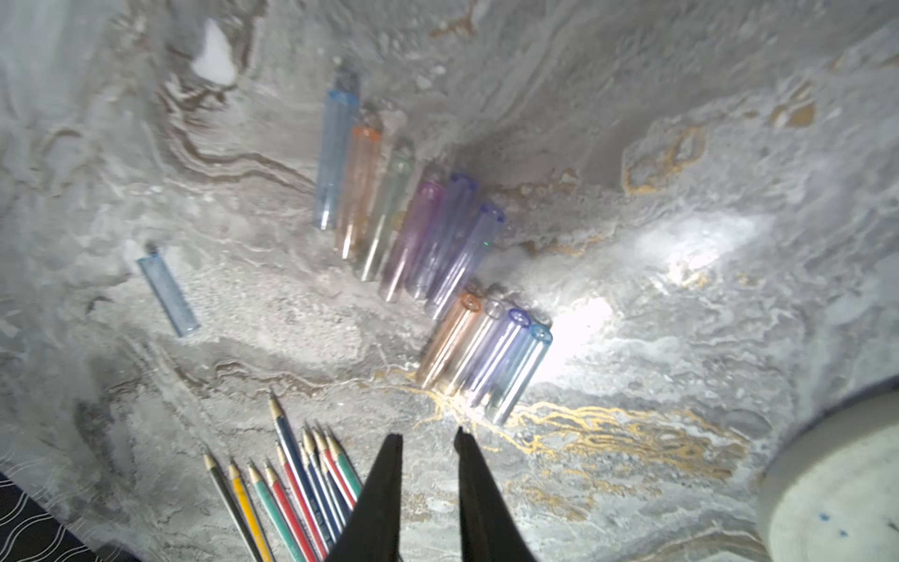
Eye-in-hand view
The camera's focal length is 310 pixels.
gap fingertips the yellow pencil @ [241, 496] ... 0.255 meters.
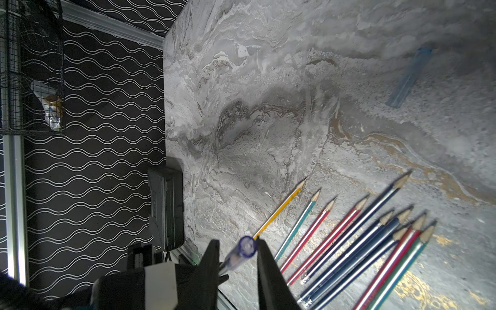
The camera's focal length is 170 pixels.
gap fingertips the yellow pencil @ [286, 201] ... 0.174 meters.
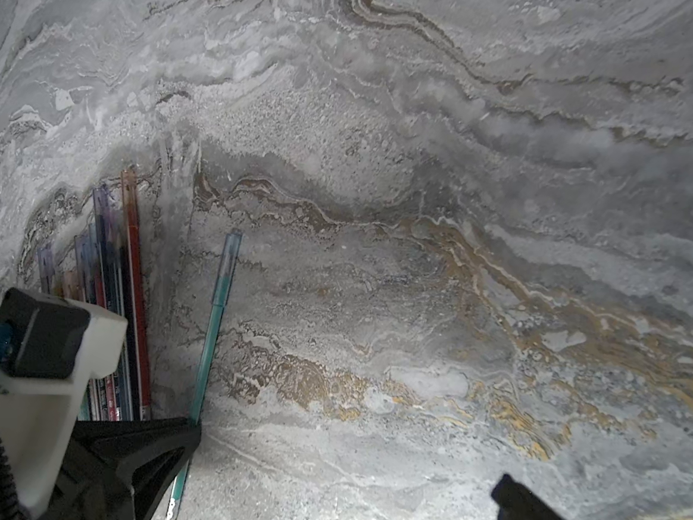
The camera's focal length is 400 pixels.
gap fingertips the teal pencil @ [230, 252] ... 0.201 meters.
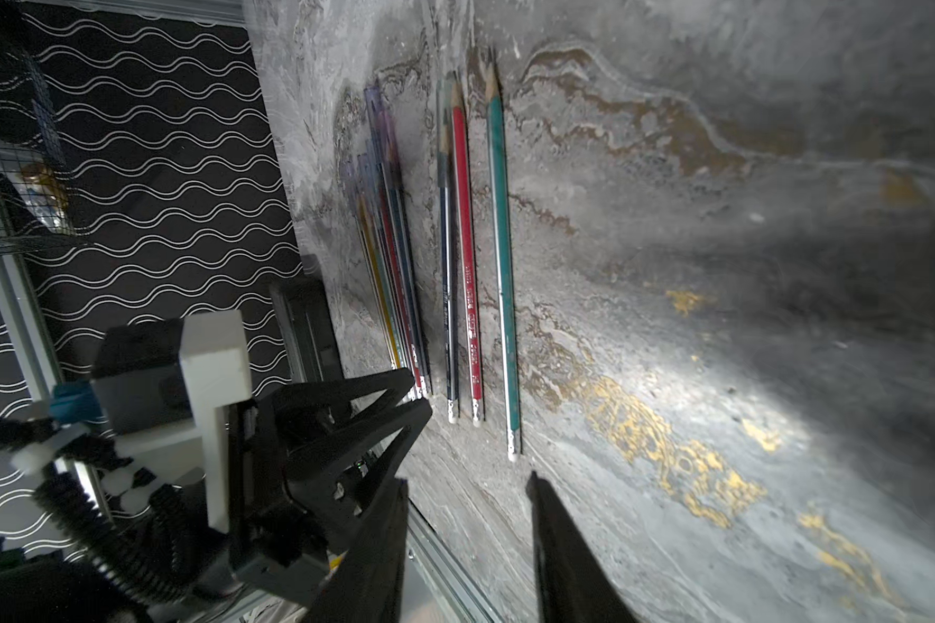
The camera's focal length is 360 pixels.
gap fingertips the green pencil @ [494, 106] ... 0.137 meters.
